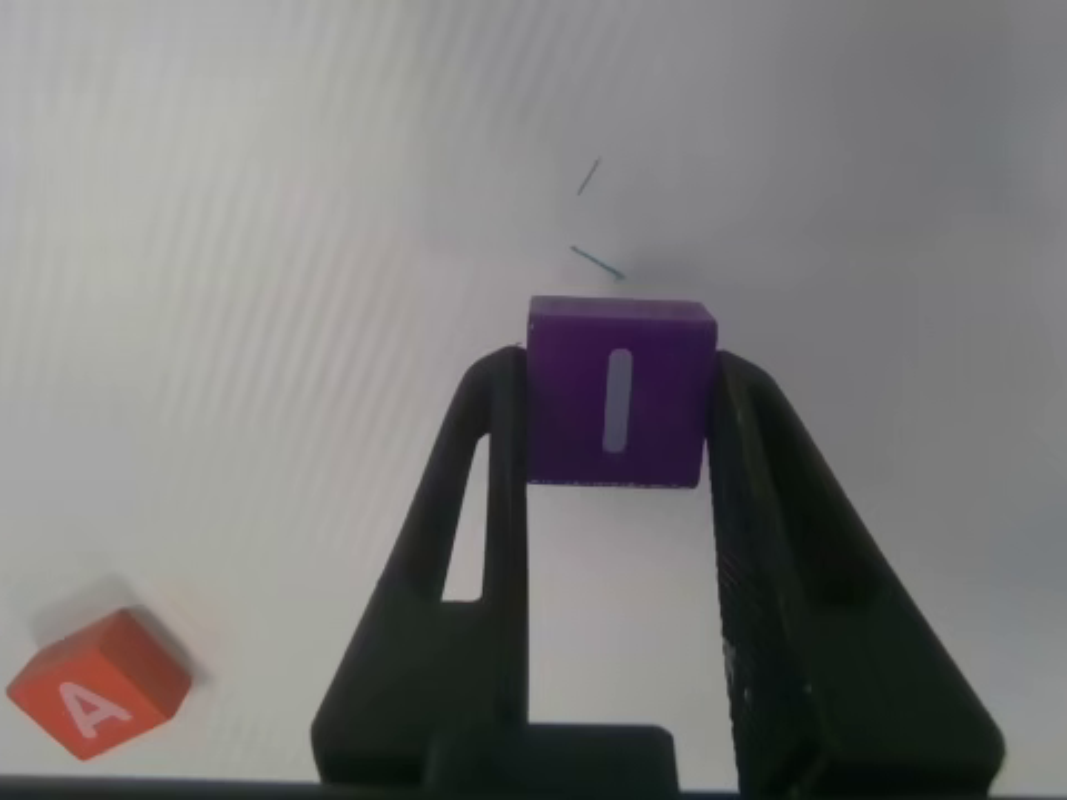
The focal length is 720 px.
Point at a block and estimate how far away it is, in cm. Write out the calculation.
Pixel: (101, 687)
Edges: (58, 642), (143, 730)
Apparent size = √((143 - 58)² + (730 - 642)²) = 122 px
Real size ≈ 3.1 cm
Depth = focal length × real size / apparent size = 720 × 3.1 / 122 = 18.3 cm
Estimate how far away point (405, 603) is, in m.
0.078
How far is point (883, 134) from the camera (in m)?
0.151
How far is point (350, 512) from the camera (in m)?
0.179
